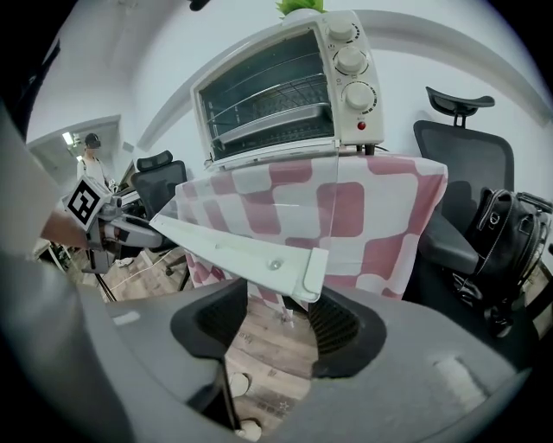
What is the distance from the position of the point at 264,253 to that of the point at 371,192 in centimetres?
15.2

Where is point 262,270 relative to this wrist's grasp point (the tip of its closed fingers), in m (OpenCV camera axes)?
(-0.003, -0.015, -0.014)

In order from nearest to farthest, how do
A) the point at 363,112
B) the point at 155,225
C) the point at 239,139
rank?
the point at 363,112, the point at 155,225, the point at 239,139

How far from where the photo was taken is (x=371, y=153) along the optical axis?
19.0 cm

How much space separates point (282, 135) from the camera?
24.7 cm

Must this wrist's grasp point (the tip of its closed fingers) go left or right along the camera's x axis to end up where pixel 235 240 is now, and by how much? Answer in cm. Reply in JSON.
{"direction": "left", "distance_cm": 3.0}

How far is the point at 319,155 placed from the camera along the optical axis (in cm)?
18.6

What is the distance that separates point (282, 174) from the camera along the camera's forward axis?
0.186 metres

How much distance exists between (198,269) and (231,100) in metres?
0.598

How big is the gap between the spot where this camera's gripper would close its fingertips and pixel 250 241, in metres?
0.037

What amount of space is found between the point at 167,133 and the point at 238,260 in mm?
1899

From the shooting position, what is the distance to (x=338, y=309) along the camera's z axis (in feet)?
0.210

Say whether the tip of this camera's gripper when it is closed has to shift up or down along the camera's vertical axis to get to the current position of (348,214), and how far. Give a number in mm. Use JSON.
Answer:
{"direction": "up", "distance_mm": 60}

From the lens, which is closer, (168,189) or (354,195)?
(354,195)

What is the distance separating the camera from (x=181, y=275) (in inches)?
36.00

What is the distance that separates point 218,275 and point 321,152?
558mm

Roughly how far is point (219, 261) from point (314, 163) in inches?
6.41

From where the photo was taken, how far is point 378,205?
14.8 centimetres

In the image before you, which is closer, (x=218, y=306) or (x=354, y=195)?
(x=218, y=306)

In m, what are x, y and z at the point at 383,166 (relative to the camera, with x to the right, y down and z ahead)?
(0.131, -0.064, 0.127)

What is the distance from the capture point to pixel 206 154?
33.1cm

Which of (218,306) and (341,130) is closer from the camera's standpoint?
(218,306)

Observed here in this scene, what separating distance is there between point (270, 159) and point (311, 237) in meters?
0.158

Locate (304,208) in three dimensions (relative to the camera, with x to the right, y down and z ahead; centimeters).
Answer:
(4.4, -1.6, 19.7)

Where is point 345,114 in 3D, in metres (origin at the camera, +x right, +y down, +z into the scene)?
(0.107, -0.161, 0.156)

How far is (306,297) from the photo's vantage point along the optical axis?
0.240 feet

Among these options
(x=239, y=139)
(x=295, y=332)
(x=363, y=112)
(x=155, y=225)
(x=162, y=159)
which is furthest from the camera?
(x=162, y=159)
